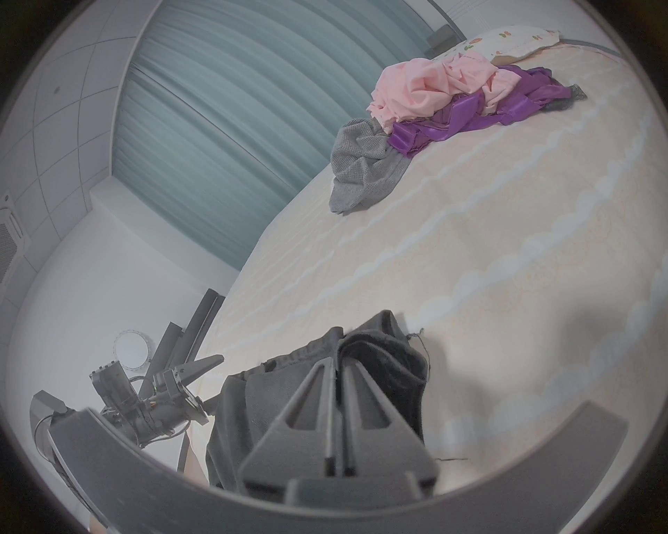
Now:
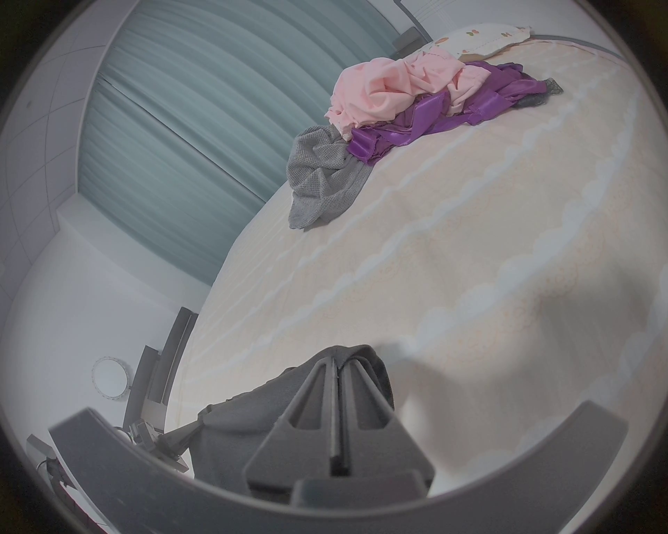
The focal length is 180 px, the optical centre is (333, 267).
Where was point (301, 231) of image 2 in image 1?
[340, 215]
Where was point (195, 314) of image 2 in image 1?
[221, 296]
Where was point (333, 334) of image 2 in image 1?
[374, 299]
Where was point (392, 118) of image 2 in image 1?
[431, 115]
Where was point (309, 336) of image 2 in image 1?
[350, 301]
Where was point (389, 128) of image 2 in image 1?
[428, 124]
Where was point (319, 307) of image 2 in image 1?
[361, 277]
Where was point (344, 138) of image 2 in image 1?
[386, 131]
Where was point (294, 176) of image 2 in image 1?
[337, 163]
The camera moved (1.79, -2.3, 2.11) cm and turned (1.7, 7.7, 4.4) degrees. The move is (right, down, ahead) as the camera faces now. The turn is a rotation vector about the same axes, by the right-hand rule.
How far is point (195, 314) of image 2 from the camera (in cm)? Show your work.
Match in image 1: (221, 296)
Lens distortion: too large to triangulate
Depth by eye ≈ 197.7 cm
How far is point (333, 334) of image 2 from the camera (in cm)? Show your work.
Match in image 1: (374, 299)
Lens distortion: small
With the camera's turn undone = (374, 299) rotated by (-1.7, -7.7, -4.4) degrees = (352, 301)
Parallax in y = 301 - 334 = -33 px
Pixels from centre = 301 - 267 = 34 px
Depth = (focal length × move down - pixels from centre × move ahead) / parallax = (180 × (-2.3) - 34 × 2.11) / (-33) = (-414 - 71.74) / (-33) = -485.74 / (-33) = 14.7 cm
